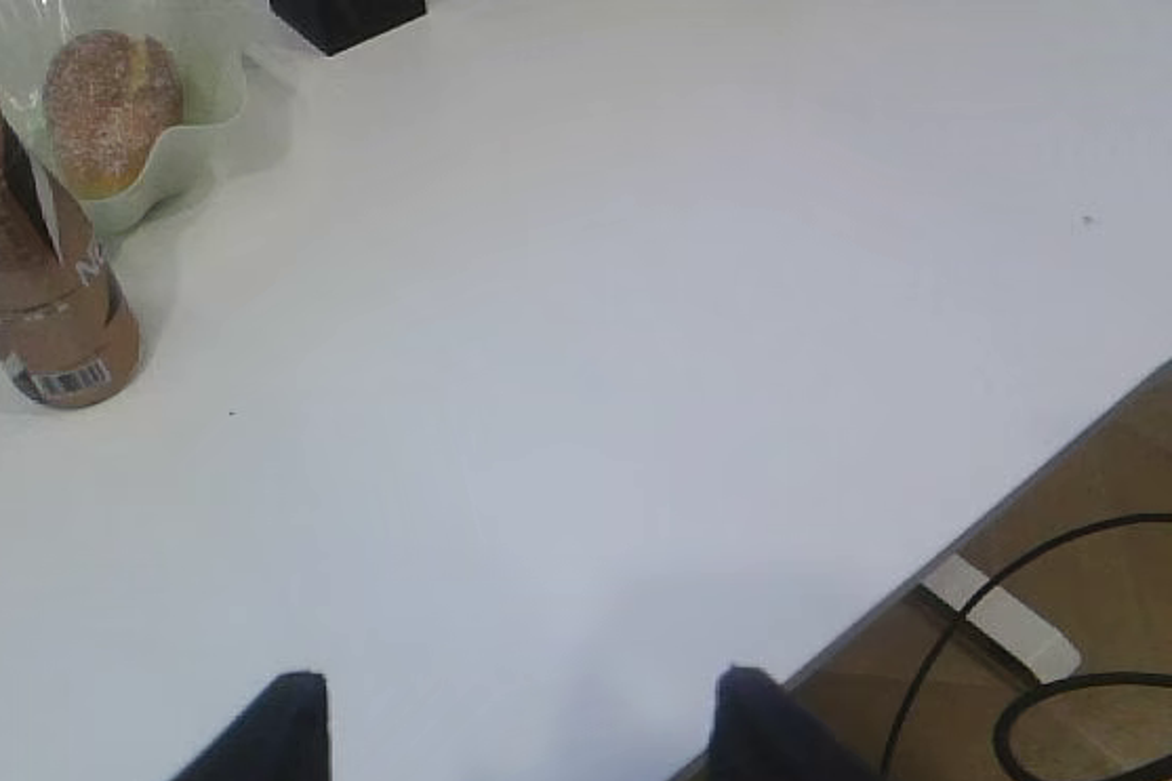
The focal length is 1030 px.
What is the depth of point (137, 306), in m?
0.49
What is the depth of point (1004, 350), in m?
0.44
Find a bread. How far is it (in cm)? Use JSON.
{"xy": [112, 85], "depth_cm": 49.8}
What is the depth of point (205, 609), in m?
0.39
